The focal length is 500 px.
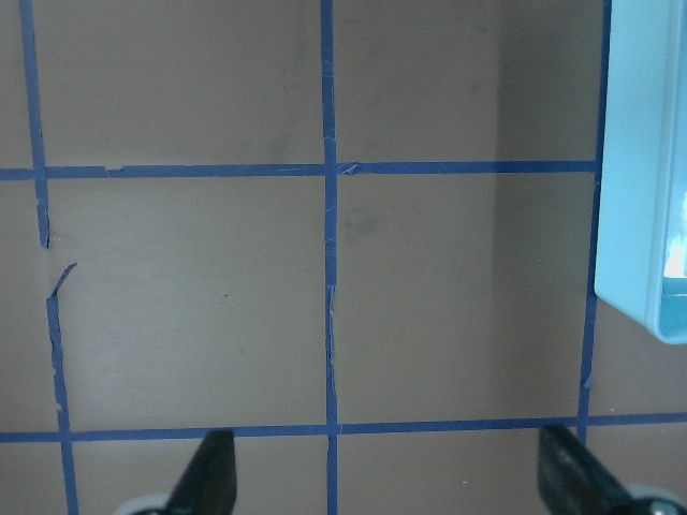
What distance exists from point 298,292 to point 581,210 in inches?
10.34

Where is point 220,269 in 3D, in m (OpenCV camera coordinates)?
(-0.114, 0.014, 0.438)

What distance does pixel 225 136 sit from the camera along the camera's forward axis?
0.420 m

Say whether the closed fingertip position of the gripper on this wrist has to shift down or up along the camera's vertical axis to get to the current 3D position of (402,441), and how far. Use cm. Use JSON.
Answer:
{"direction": "down", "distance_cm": 11.8}

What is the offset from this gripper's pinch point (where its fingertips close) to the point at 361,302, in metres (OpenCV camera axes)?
(-0.001, -0.017, 0.288)

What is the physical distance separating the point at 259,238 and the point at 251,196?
37mm

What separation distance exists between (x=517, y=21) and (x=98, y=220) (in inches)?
15.54

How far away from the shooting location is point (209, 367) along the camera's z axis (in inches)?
17.78

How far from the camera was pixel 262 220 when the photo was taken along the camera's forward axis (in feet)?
1.420

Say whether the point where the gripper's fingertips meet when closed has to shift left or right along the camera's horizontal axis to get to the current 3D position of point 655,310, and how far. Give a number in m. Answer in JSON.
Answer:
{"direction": "right", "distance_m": 0.209}

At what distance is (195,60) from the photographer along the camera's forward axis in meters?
0.410

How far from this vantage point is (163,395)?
1.489 feet

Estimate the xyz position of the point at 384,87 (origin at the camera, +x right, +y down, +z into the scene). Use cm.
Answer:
(2.9, -14.1, 41.9)

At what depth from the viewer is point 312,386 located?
0.458 meters

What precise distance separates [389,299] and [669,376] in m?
0.281

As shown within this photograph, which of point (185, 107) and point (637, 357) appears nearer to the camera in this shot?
point (185, 107)

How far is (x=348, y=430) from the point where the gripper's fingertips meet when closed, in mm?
324

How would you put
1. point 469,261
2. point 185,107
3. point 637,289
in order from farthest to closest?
point 469,261 > point 185,107 > point 637,289

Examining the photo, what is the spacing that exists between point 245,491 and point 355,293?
0.220 m

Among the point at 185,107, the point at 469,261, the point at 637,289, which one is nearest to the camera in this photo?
the point at 637,289

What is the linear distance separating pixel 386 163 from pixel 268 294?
0.510ft

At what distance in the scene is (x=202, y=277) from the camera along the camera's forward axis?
43.8 centimetres

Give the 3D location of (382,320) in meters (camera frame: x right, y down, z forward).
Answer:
(0.030, 0.060, 0.451)

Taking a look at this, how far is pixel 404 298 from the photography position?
1.472 ft

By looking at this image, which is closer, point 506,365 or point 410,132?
point 410,132

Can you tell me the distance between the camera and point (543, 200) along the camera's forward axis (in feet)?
1.444

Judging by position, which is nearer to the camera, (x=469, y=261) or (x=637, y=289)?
(x=637, y=289)
